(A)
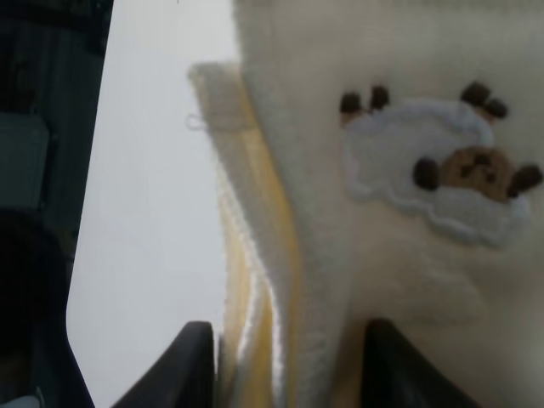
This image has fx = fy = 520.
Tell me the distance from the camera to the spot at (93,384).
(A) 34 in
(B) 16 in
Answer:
B
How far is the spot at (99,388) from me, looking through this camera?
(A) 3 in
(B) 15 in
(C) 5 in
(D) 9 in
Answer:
B
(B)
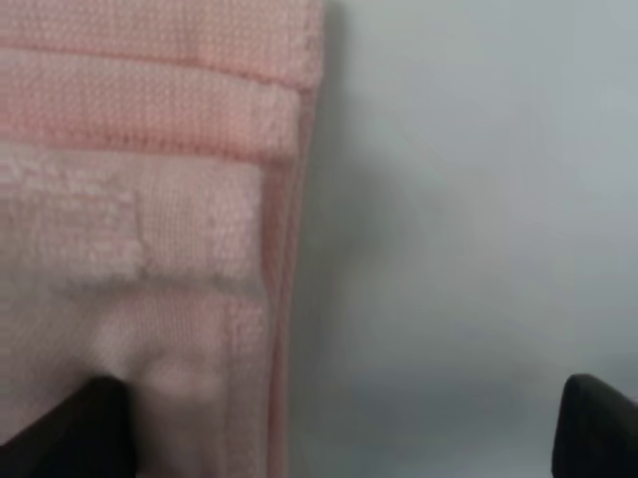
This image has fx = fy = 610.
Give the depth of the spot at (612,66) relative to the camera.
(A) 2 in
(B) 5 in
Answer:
B
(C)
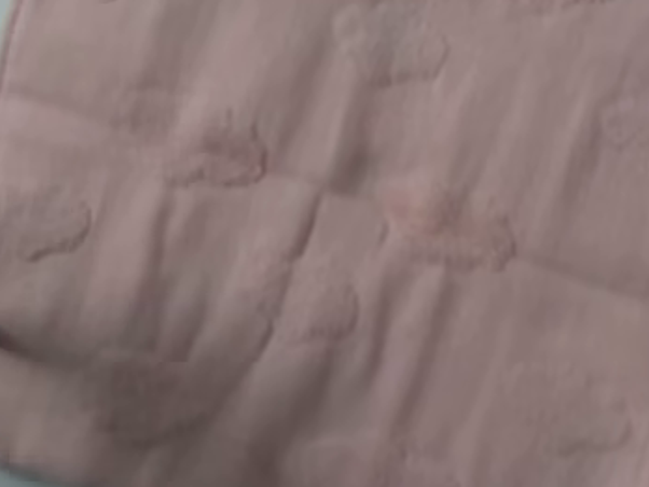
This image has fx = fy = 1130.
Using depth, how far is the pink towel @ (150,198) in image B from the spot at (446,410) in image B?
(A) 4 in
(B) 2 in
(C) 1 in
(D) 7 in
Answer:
A
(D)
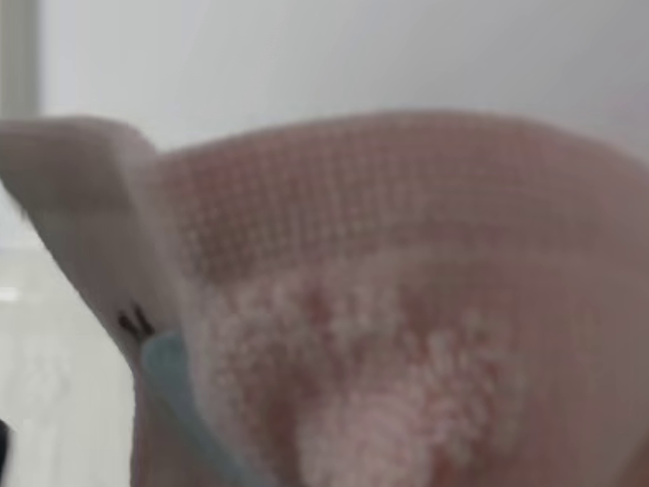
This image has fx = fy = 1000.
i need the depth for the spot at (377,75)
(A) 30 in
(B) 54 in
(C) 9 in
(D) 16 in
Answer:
C
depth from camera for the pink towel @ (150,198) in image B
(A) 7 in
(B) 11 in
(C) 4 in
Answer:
C
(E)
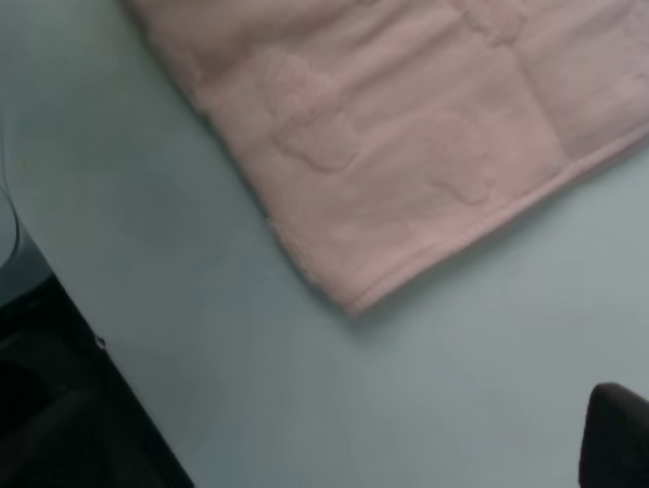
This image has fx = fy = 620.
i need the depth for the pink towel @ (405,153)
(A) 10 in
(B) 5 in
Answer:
A
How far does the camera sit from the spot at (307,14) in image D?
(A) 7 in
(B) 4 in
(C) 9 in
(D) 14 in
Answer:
C
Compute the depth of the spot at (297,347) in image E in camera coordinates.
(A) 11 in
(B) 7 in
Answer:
A
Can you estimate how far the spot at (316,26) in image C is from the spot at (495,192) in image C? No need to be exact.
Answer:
3 in.
